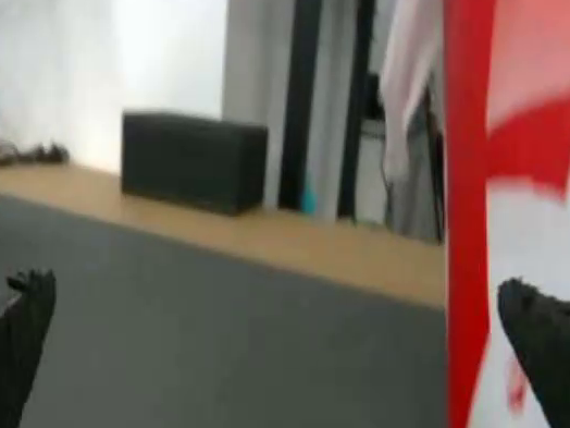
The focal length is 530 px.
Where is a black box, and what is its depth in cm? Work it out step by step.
Position in the image: (188, 160)
Opposite edges: (122, 152), (264, 172)
Apparent size = √((264 - 122)² + (172 - 152)²) = 143 px
Actual size ≈ 22.3 cm
Distance = focal length · actual size / apparent size = 530 · 22.3 / 143 = 82.7 cm
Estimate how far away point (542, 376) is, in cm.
10.8
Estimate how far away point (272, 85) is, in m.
1.048
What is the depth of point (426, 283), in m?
0.614
